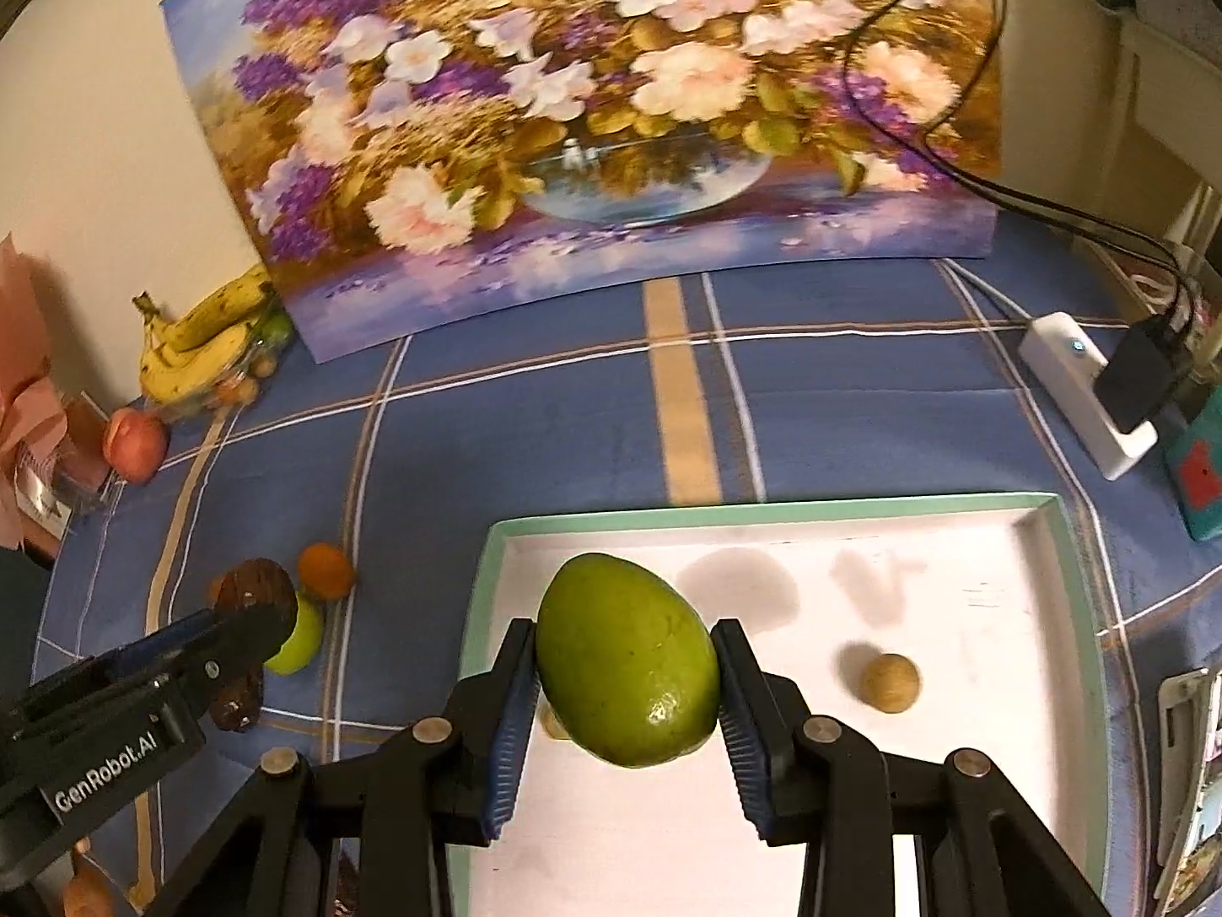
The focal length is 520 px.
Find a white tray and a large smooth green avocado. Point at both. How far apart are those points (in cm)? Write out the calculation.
White tray: pixel (624, 889), depth ≈ 17.6 cm
Large smooth green avocado: pixel (629, 672), depth ≈ 9.1 cm
Offset in the image plane ≈ 13.5 cm
Depth offset = 17.6 - 9.1 = 8.5 cm
Distance = √(offset in the image plane² + depth offset²) = √(13.5² + 8.5²) = 16.0 cm
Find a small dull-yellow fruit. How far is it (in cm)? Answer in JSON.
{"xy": [891, 680], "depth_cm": 18.1}
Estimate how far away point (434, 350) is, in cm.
36.0
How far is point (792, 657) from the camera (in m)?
0.214
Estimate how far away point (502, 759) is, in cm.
7.4
